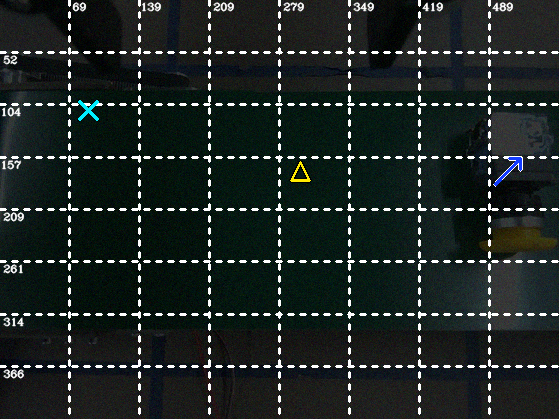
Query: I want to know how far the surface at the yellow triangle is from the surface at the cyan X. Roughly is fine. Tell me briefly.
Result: Straight line: 140 mm.
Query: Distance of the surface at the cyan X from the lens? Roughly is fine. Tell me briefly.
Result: It's 259 mm away.
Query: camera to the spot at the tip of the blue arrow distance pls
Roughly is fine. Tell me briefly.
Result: 231 mm.
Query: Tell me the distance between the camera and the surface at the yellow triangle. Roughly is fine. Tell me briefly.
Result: 254 mm or so.
